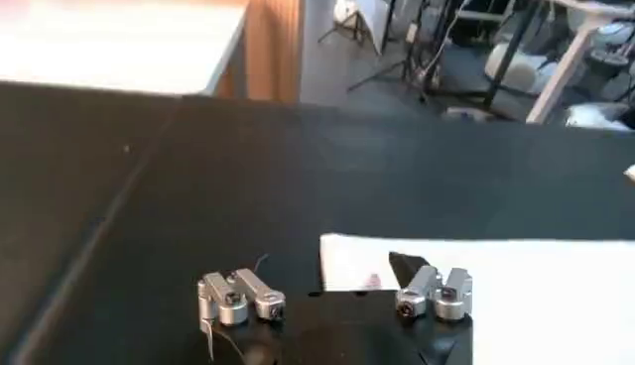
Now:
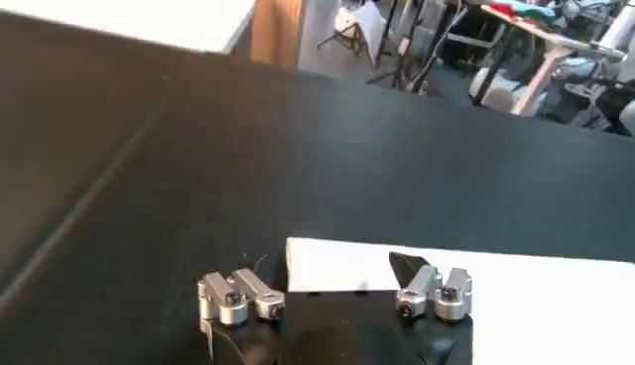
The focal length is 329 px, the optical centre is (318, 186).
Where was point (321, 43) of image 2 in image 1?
[322, 37]
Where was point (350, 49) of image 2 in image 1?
[353, 40]
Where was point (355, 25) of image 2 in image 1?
[356, 13]
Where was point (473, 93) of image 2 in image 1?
[491, 74]
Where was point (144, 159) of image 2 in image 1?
[82, 311]
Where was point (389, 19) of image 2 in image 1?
[392, 3]
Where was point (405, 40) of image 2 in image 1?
[413, 26]
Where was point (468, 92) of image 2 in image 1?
[485, 72]
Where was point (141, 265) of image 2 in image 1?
out of view
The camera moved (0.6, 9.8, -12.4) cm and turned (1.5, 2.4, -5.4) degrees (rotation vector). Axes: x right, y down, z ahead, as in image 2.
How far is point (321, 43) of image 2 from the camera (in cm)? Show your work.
Match in image 1: (322, 37)
Lens distortion: small
With the camera's turn undone = (322, 37) rotated by (-1.5, -2.4, 5.4) degrees = (322, 48)
Parallax in y = 48 - 43 = 5 px, too small to triangulate
Estimated depth ≈ 337.1 cm
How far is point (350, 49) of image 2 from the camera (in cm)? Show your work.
Match in image 1: (353, 40)
Lens distortion: small
With the camera's turn undone = (353, 40) rotated by (-1.5, -2.4, 5.4) degrees = (352, 54)
Parallax in y = 54 - 49 = 5 px, too small to triangulate
Estimated depth ≈ 347.4 cm
